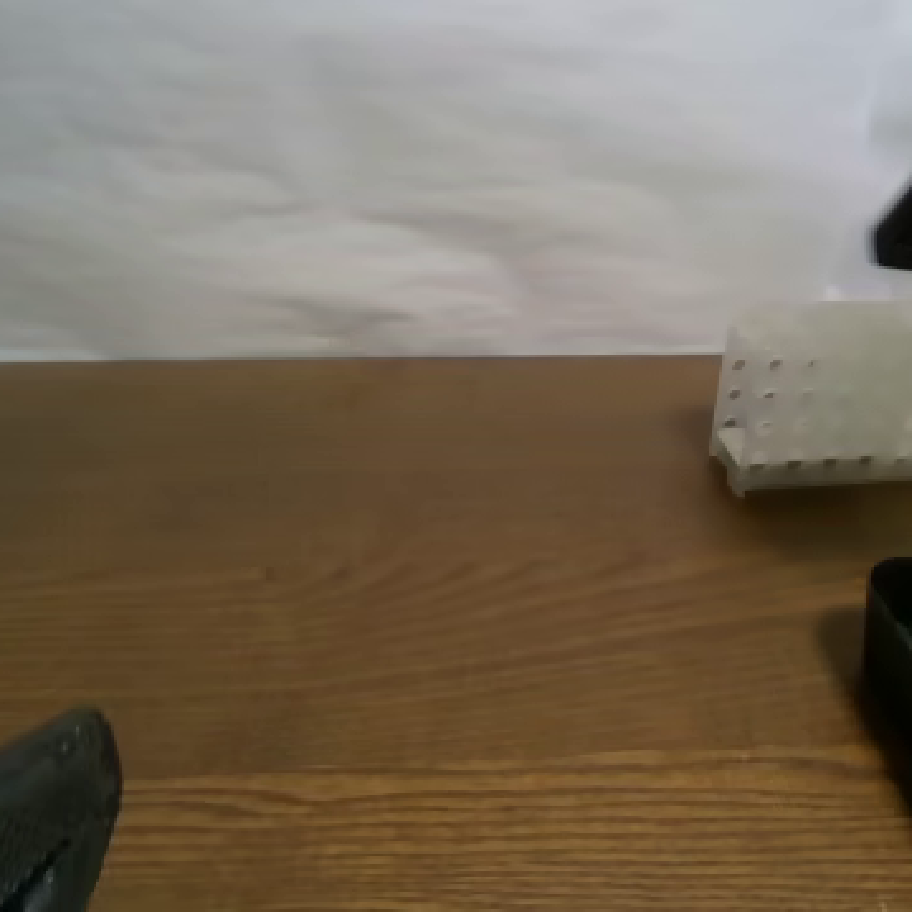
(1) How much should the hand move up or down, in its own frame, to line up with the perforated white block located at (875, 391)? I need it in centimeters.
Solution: Down 9.2 cm.
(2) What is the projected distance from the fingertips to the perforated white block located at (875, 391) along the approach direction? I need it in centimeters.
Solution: About 35.3 cm.
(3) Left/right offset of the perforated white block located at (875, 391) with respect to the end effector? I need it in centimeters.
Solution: Right 18.8 cm.
